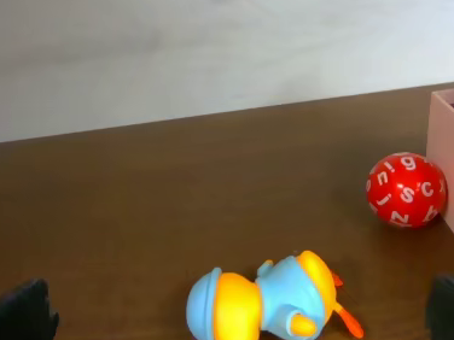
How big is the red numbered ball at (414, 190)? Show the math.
Actual size: about 6.2 cm
Edges: (367, 190), (446, 190)
Apparent size = 446 - 367 = 79 px
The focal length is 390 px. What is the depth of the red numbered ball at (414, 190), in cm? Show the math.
Distance = focal length * actual size / apparent size = 390 * 6.2 / 79 = 30.6 cm
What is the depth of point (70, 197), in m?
0.482
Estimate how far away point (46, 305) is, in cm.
9.3
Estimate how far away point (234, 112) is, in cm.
63.3
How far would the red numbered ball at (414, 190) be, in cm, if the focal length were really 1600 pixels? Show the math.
Distance = focal length * actual size / apparent size = 1600 * 6.2 / 79 = 125.6 cm
